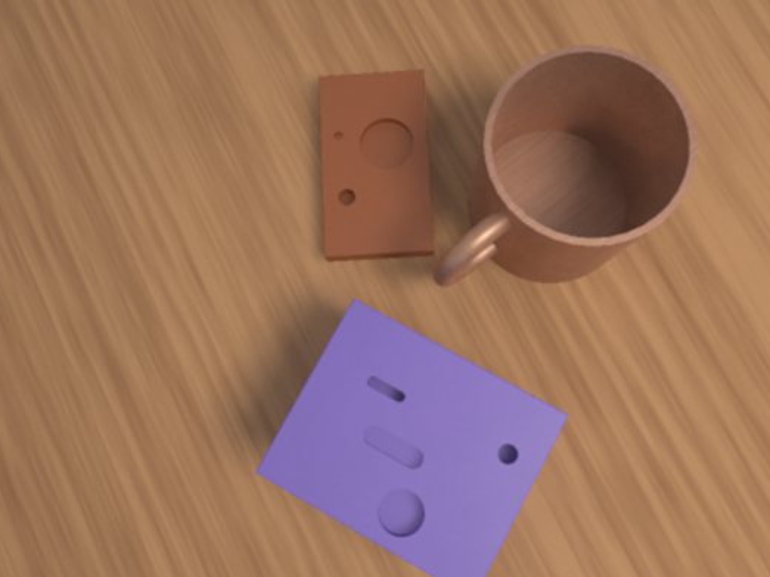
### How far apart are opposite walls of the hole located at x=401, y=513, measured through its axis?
0.7 inches

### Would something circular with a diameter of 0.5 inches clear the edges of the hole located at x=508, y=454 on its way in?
no

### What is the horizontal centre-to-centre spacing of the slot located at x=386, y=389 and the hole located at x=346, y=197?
4.1 inches

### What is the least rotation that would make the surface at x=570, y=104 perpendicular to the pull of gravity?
90°

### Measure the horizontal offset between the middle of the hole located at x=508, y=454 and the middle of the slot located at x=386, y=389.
2.2 inches

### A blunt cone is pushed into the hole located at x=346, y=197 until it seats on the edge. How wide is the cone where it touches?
0.4 inches

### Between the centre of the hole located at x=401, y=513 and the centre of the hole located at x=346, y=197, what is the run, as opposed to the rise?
6.0 inches

